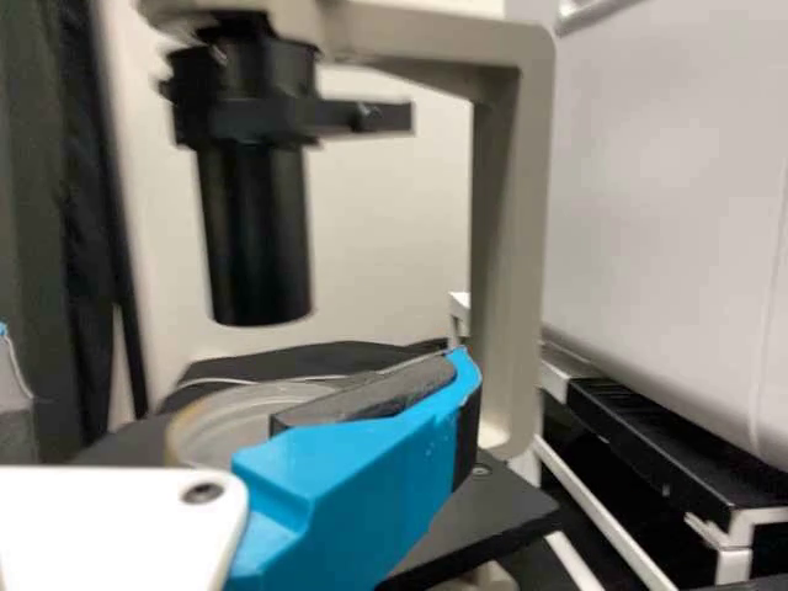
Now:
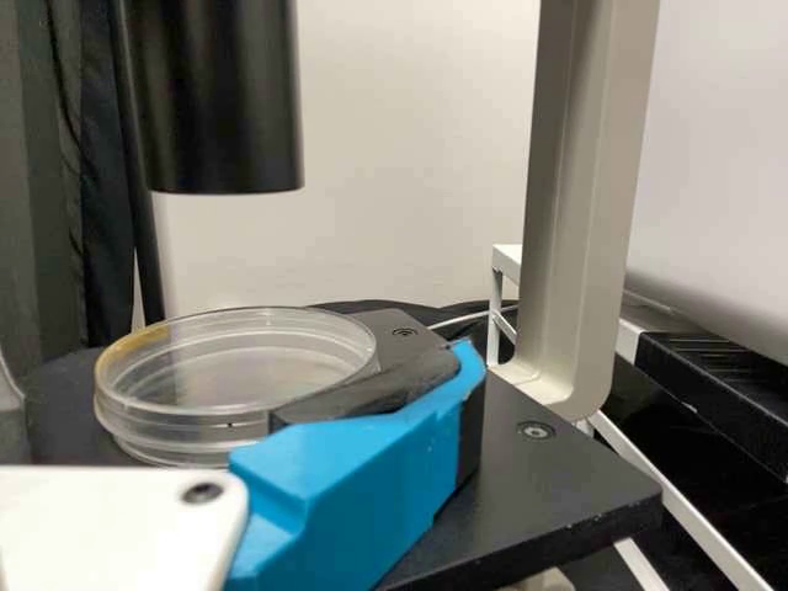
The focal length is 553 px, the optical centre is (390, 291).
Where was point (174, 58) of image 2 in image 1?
[239, 245]
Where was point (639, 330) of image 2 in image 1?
[567, 377]
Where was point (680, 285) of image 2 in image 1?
[592, 344]
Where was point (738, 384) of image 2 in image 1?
[635, 422]
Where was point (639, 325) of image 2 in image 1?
[568, 373]
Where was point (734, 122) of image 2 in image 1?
[620, 227]
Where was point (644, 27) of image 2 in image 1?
[542, 187]
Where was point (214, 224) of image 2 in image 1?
[193, 277]
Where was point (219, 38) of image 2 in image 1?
[268, 232]
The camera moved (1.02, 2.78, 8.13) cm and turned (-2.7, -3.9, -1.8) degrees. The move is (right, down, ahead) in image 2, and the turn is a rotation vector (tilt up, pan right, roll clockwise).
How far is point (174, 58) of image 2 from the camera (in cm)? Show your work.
Match in image 1: (239, 245)
Lens distortion: small
With the camera's turn undone = (239, 245) rotated by (2.7, 3.9, 1.8) degrees = (280, 215)
Shift in y = 215 - 58 = 157 px
Pixels from centre = 215 - 291 = -76 px
Depth = (focal length * move down - pixels from centre * move ahead) / shift = (553 * 2.78 - (-76) * 8.13) / 157 = (1537.34 - (-617.88)) / 157 = 2155.22 / 157 = 13.7 cm
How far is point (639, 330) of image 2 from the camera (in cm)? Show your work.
Match in image 1: (567, 377)
Lens distortion: small
With the camera's turn undone = (567, 377) rotated by (2.7, 3.9, 1.8) degrees = (606, 358)
Shift in x = 606 - 639 = -33 px
Pixels from centre = 606 - 390 = 216 px
Depth = (focal length * move right - pixels from centre * move ahead) / shift = (553 * 1.02 - 216 * 8.13) / (-33) = (564.06 - 1756.08) / (-33) = -1192.02 / (-33) = 36.1 cm
